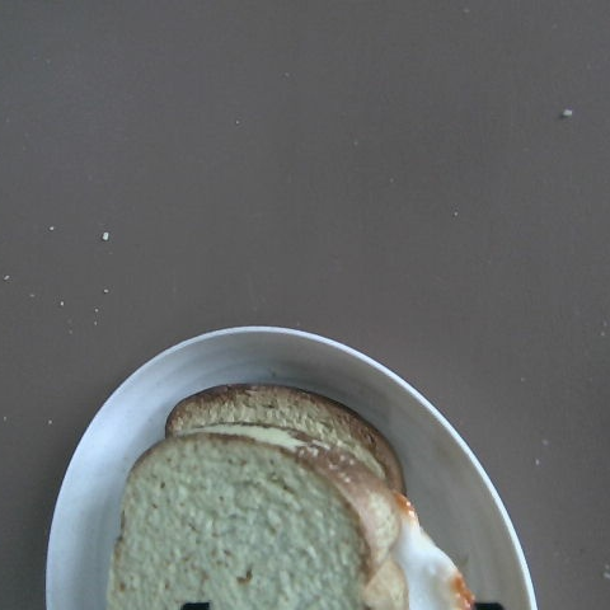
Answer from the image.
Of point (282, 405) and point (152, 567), point (282, 405) is lower.
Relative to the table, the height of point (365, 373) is 2.4 centimetres.
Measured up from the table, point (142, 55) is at 0.0 centimetres.
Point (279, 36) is 0.0 centimetres above the table.
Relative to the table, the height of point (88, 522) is 2.1 centimetres.
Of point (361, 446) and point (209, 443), point (361, 446) is lower.
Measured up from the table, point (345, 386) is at 1.8 centimetres.
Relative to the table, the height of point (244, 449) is 6.7 centimetres.
